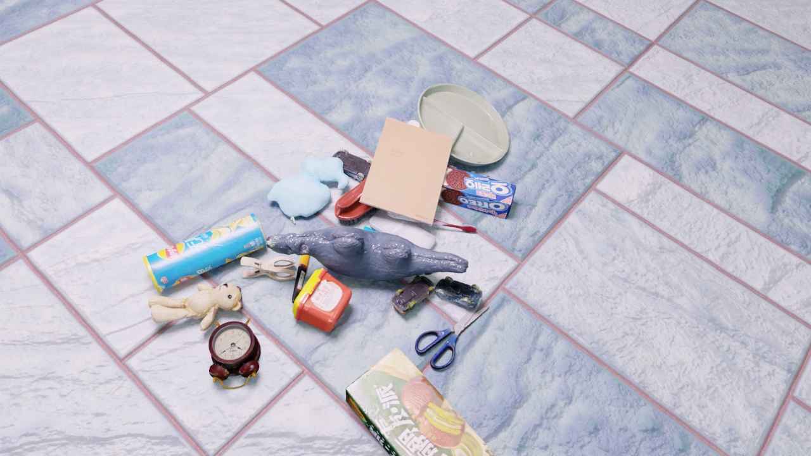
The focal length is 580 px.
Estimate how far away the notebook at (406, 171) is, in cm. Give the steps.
Edge pixels: (423, 128), (396, 214)
Real size across the view ≈ 18.2 cm
Size in pixels = √((423 - 396)² + (214 - 128)²) = 90 px
Distance = focal length × real size / size in pixels = 580 × 18.2 / 90 = 117.3 cm
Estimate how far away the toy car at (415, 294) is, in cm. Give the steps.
Edge pixels: (394, 308), (430, 279)
Real size across the view ≈ 8.5 cm
Size in pixels = √((430 - 394)² + (308 - 279)²) = 46 px
Distance = focal length × real size / size in pixels = 580 × 8.5 / 46 = 107.2 cm
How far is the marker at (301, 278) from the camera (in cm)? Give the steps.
Edge pixels: (305, 254), (293, 302)
Real size across the view ≈ 9.2 cm
Size in pixels = √((305 - 293)² + (302 - 254)²) = 49 px
Distance = focal length × real size / size in pixels = 580 × 9.2 / 49 = 108.9 cm
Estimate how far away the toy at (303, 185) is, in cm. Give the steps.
Edge pixels: (281, 209), (342, 161)
Real size across the view ≈ 15.9 cm
Size in pixels = √((342 - 281)² + (209 - 161)²) = 78 px
Distance = focal length × real size / size in pixels = 580 × 15.9 / 78 = 118.2 cm
